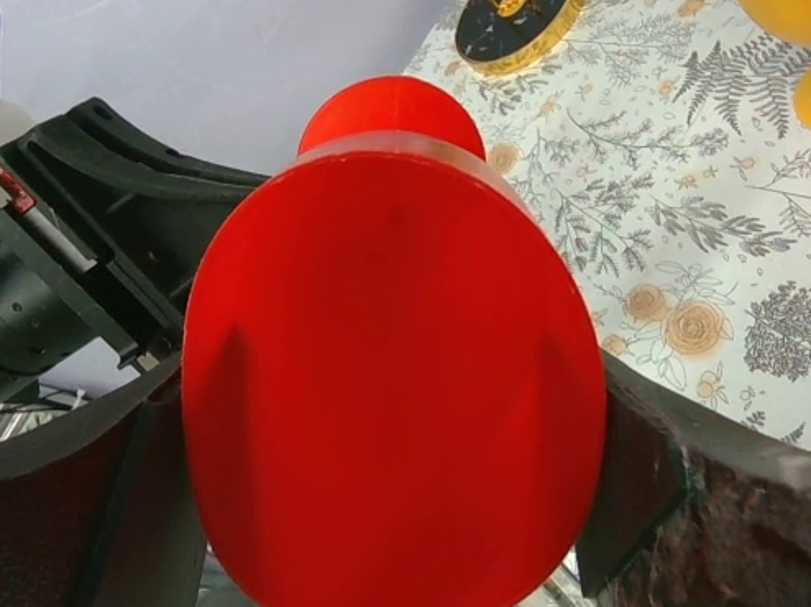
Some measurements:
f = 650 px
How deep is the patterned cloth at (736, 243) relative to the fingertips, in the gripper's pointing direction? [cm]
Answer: Around 20.9 centimetres
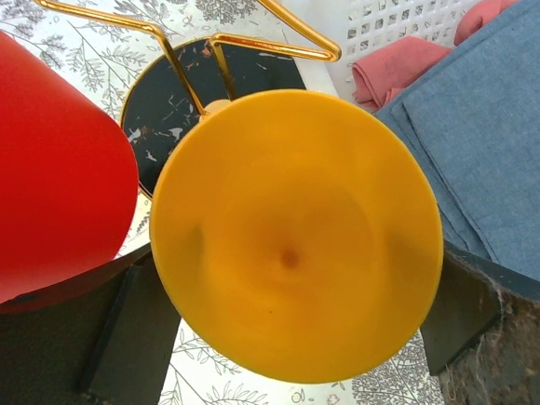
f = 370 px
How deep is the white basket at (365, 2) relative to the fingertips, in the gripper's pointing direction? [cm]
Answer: Around 15.2 centimetres
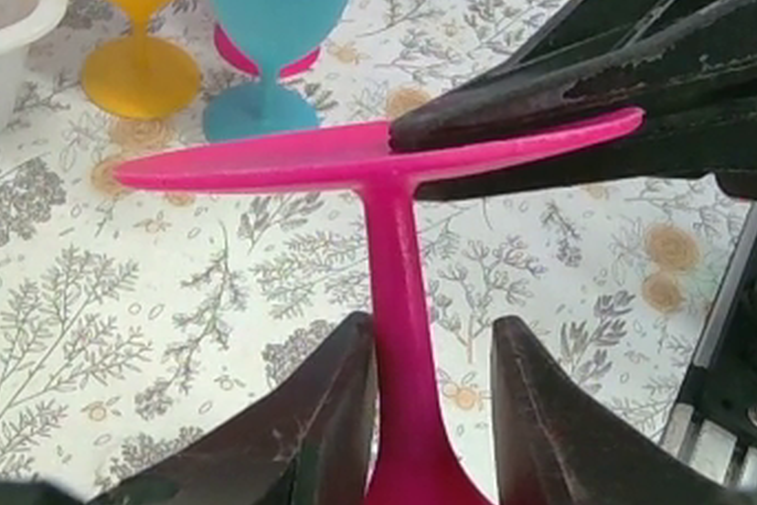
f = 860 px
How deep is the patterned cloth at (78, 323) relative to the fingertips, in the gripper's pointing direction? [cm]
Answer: Around 16.9 centimetres
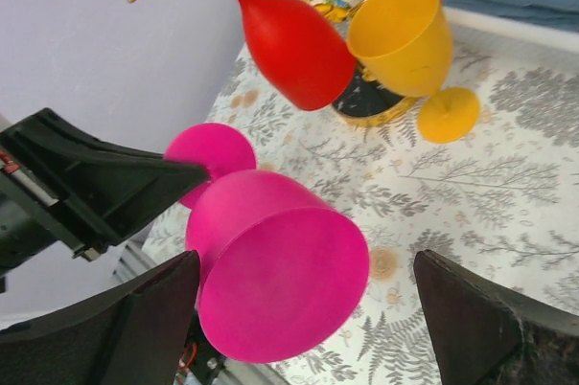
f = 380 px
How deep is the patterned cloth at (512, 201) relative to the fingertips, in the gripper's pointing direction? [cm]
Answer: Around 16.7 centimetres
